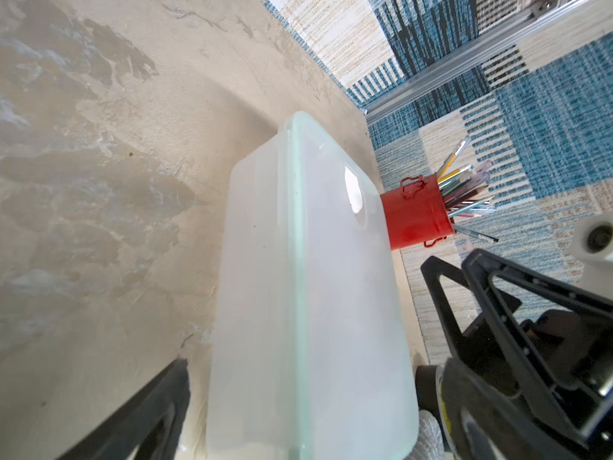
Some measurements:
(1) does the spot at pixel (381, 365) sit further than 11 cm away from the lens
Answer in JSON.
Solution: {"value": true}
(2) Is it the case that the spot at pixel (182, 282) lies farther from the camera than the spot at pixel (219, 68)? Answer in JSON.
Solution: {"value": false}
(3) Looking at this photo, is the spot at pixel (597, 152) or the spot at pixel (24, 417) farther from where the picture was taken? Answer in JSON.
Solution: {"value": "spot at pixel (597, 152)"}
(4) Work out how far the spot at pixel (182, 282) is from the spot at pixel (134, 121). (Unit: centimeters) A rough figure will do. Answer in JSON.
Solution: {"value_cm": 9}
(5) Camera-to-spot at pixel (120, 438) range, in centimeters? A rough figure will do. Answer in JSON.
Solution: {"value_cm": 7}
(6) depth from camera for the spot at pixel (134, 121)
(Unit: centimeters) A rough figure will do. Answer in JSON.
Solution: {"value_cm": 15}
